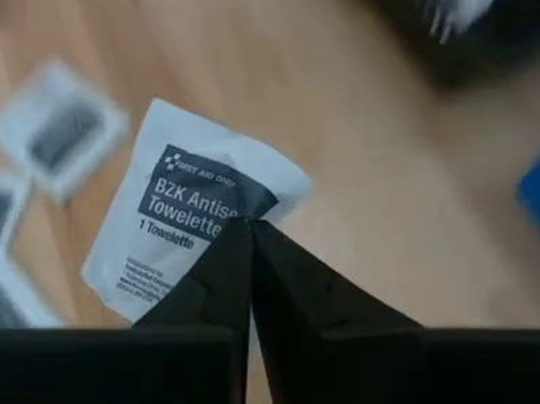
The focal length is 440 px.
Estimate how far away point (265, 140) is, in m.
0.199
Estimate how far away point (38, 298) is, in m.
0.175
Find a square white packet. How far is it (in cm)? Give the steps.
Location: (60, 127)
Endpoints: (20, 167), (94, 90)
Apparent span = sqrt((94 - 20)^2 + (167 - 90)^2) = 107 px
Real span: about 4.8 cm
Distance = focal length * real span / apparent span = 440 * 4.8 / 107 = 19.7 cm
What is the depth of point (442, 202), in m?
0.188
